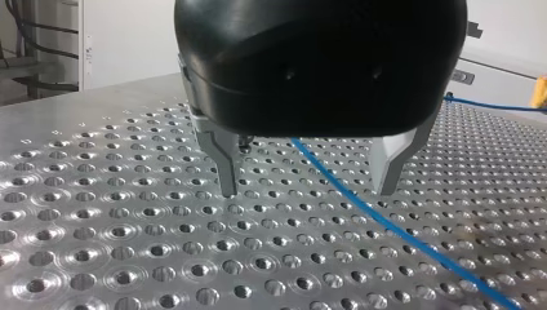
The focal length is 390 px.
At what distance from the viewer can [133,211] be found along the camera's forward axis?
187 mm

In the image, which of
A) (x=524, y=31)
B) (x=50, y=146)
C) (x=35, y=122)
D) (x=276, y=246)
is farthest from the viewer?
(x=524, y=31)

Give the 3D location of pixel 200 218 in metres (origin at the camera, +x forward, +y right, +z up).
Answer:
(0.193, -0.038, -0.025)

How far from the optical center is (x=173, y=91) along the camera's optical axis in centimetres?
35.8

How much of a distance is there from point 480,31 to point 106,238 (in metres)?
0.459

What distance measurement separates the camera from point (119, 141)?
248 mm

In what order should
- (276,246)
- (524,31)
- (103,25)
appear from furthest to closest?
1. (103,25)
2. (524,31)
3. (276,246)

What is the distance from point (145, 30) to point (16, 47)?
796mm

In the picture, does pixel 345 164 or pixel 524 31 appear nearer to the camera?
pixel 345 164

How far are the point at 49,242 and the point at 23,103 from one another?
0.498 ft

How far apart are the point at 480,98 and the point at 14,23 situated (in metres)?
1.861

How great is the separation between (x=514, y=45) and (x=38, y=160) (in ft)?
3.781

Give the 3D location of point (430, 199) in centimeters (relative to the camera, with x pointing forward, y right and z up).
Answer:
(27.4, 10.6, -2.2)

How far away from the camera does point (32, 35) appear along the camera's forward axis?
1.768 metres

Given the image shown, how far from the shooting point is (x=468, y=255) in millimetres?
219

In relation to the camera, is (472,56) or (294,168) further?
(472,56)

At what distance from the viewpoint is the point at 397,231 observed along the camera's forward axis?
8.80 inches

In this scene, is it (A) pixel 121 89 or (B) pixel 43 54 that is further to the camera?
(B) pixel 43 54

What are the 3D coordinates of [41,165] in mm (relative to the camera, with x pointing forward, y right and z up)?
(204, -122, 1)

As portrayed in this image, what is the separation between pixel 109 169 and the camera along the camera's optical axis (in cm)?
21.5

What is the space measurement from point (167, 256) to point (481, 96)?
3.529ft

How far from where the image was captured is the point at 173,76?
398 mm

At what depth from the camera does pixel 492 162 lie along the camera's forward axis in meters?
0.382
